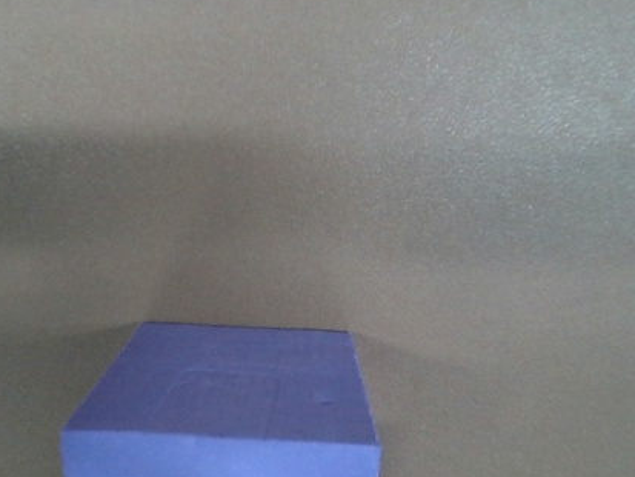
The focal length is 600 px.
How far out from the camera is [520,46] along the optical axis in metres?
0.157

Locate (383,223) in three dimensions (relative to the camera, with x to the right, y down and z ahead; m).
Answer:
(0.017, -0.004, 0.163)

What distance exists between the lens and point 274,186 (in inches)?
6.29

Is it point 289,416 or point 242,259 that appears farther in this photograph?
point 242,259

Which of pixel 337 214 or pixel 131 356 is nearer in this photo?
pixel 131 356

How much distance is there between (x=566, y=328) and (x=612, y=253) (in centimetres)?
2.4

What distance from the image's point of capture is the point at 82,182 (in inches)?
6.18

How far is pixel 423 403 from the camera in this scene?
0.172 metres

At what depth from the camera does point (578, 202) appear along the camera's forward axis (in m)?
0.165

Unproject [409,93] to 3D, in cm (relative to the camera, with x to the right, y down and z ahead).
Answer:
(2.3, -3.7, 15.8)

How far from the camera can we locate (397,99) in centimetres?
15.8

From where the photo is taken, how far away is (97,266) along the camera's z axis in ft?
0.527

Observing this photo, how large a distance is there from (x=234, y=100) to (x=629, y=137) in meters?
0.103

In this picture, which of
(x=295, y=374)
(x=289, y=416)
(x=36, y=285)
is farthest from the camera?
(x=36, y=285)

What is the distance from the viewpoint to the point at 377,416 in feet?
0.563

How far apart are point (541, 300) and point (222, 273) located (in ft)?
0.291

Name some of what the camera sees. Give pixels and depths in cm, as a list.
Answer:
- purple block [220,434]: 10.8 cm
